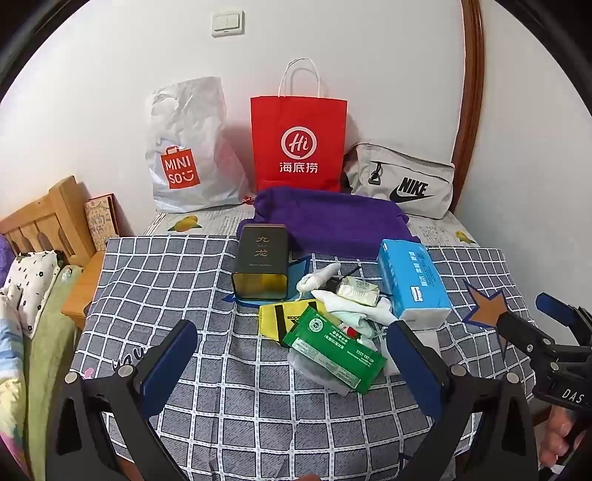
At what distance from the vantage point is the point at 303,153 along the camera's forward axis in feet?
1.696

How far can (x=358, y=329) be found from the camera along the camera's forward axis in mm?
265

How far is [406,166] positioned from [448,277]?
31.8 cm

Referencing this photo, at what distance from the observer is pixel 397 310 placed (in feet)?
0.964

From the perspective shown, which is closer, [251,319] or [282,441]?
[282,441]

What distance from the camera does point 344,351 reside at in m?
0.257

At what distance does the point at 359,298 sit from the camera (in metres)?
0.284

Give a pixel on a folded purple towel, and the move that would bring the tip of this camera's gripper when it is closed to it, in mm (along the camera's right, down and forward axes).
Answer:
(333, 218), offset (96, -125, 394)

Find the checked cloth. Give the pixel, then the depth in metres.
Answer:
(221, 407), 0.214 metres

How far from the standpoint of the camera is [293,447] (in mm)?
181

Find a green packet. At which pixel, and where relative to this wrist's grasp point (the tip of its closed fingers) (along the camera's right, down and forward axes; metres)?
[329,351], offset (0.045, 0.079, 0.125)

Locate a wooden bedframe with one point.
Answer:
(44,218)

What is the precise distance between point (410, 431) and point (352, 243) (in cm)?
32.4

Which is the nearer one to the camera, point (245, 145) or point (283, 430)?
point (283, 430)

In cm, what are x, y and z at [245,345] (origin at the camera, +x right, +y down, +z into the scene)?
(-6.2, 11.7, 28.3)

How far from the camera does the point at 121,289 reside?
0.330m

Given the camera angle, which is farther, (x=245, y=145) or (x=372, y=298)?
(x=245, y=145)

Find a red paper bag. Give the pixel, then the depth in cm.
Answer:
[298, 144], 50.3 cm

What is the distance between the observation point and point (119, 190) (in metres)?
0.623

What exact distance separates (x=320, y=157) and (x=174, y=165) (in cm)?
34.8

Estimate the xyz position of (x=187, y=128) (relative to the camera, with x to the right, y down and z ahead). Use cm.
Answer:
(-22.0, -26.9, 38.5)

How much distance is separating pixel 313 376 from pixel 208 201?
449mm

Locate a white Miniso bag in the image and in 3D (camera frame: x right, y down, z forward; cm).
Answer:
(184, 155), at (-23.1, -21.8, 41.5)
